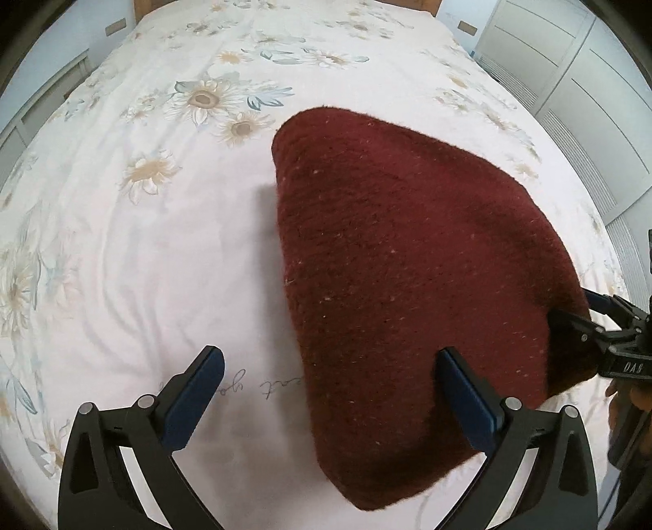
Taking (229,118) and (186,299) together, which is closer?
(186,299)

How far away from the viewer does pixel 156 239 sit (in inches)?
7.07

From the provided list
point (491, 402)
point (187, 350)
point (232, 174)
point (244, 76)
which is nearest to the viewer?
point (491, 402)

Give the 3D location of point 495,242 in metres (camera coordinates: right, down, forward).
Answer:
(0.124, -0.024, 0.154)

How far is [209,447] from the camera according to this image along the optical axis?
5.17 inches

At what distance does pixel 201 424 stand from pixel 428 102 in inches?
21.00

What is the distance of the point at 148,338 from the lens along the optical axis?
15.2 cm

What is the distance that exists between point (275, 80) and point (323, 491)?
1.641ft

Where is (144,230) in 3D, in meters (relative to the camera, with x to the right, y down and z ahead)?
(-0.164, -0.040, 0.180)

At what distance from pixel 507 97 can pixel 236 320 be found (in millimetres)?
1074

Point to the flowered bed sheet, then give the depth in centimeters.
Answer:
[155,228], 18.3 centimeters

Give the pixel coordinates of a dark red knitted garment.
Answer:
[407, 261]

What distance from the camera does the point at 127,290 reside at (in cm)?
15.9

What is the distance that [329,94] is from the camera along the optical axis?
11.75 inches

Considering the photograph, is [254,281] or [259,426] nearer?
[259,426]

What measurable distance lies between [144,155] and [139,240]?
4.89 inches

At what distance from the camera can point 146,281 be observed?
16.6 cm

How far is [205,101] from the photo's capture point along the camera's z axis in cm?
26.3

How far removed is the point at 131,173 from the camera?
20.0 cm
